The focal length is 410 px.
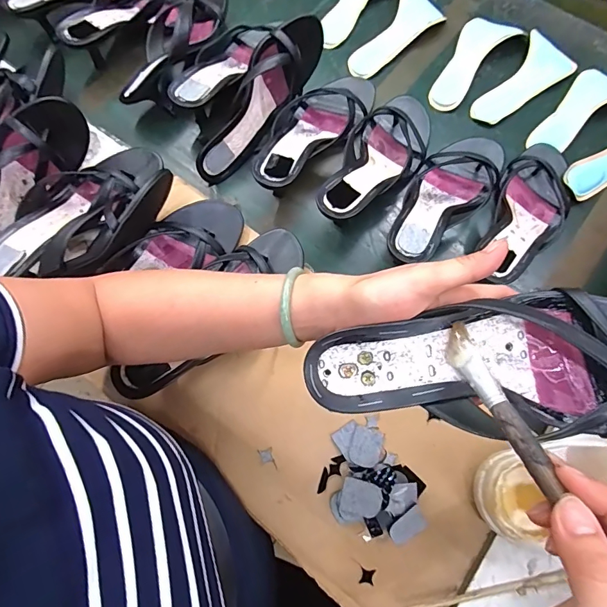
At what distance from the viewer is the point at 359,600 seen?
15.49 inches

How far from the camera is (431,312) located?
267mm

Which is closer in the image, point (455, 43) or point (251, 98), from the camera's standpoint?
point (251, 98)

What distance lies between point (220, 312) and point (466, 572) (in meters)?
0.348

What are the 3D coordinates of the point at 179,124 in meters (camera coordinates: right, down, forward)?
(-0.174, -0.252, 0.582)

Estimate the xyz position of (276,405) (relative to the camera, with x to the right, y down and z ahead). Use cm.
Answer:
(-2.8, 10.9, 44.1)

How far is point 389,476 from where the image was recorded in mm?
406

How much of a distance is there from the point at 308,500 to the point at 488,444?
0.193 metres

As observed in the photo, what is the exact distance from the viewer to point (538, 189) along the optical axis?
54.3 cm

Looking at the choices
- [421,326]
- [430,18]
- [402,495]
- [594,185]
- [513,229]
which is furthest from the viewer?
[430,18]

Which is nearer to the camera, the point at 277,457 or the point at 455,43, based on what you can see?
the point at 277,457

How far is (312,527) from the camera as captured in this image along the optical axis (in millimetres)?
414

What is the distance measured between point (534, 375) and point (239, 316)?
8.26 inches

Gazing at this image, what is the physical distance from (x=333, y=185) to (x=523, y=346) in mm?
291

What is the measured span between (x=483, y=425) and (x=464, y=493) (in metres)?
0.209

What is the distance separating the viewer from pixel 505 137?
57.1 centimetres

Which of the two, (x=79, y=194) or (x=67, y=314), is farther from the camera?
(x=79, y=194)

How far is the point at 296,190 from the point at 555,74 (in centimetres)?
42.2

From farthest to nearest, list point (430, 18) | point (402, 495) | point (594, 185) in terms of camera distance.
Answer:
point (430, 18)
point (594, 185)
point (402, 495)

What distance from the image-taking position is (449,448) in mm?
426

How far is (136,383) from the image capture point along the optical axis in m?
0.393

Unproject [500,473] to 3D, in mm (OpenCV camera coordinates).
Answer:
(183, 157, 382)

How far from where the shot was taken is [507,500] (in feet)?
1.252
